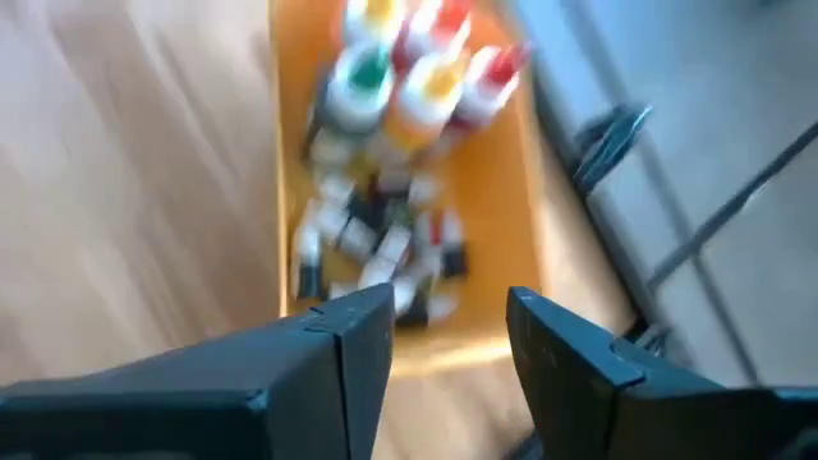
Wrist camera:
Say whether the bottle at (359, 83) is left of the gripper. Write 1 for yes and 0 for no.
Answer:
1
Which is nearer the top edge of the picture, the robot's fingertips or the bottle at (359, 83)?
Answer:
the bottle at (359, 83)
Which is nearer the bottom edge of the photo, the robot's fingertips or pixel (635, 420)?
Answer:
pixel (635, 420)
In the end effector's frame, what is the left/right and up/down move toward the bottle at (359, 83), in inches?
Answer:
left 1.4; up 2.1
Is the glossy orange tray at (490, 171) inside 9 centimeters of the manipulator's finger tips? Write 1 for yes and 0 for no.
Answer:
0
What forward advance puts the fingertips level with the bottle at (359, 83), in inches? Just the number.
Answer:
3.6
